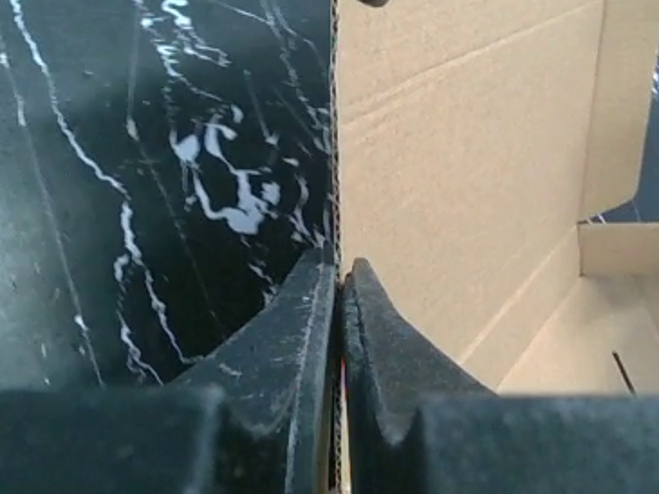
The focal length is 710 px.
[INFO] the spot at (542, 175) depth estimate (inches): 10.9
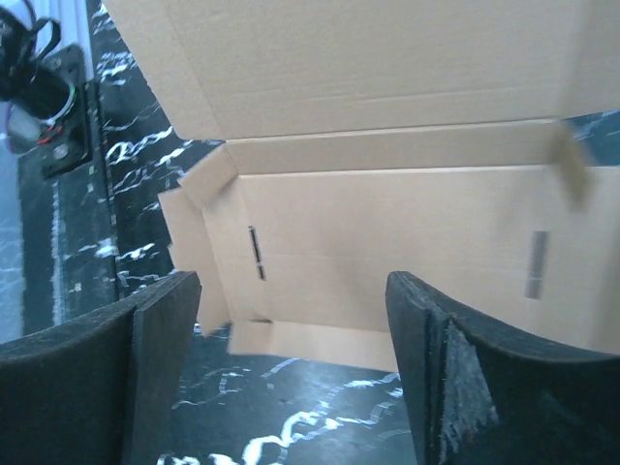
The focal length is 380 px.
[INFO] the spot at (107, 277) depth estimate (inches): 15.7
